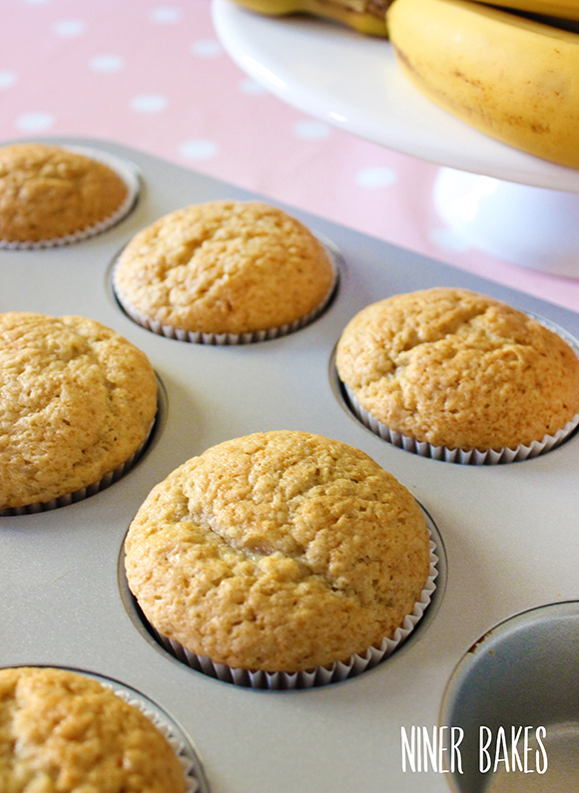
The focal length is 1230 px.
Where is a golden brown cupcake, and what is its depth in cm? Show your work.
Location: (278, 554)
Edge pixels: (125, 563), (427, 548)
Span in the image = √((427 − 125)² + (563 − 548)²) = 302 px
Actual span ≈ 6.9 cm
Distance = focal length × actual span / span in the image = 1230 × 6.9 / 302 = 28.1 cm
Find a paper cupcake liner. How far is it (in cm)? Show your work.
Location: (317, 672)
Edge pixels: (196, 670), (419, 620)
Span in the image = √((419 − 196)² + (670 − 620)²) = 229 px
Actual span ≈ 5.0 cm
Distance = focal length × actual span / span in the image = 1230 × 5.0 / 229 = 26.9 cm
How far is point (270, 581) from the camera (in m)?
0.27
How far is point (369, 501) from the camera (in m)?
0.29
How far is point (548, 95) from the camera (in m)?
0.30
